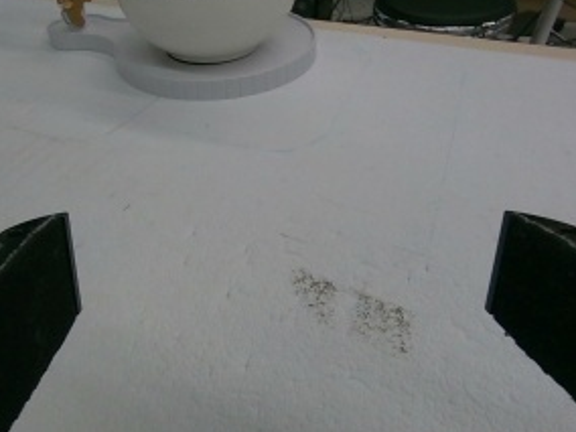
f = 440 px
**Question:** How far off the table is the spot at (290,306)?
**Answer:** 0.0 cm

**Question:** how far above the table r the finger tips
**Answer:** 7.0 cm

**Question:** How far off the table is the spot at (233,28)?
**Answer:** 4.5 cm

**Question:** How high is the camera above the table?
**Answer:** 15.1 cm

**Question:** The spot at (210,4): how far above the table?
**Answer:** 6.3 cm

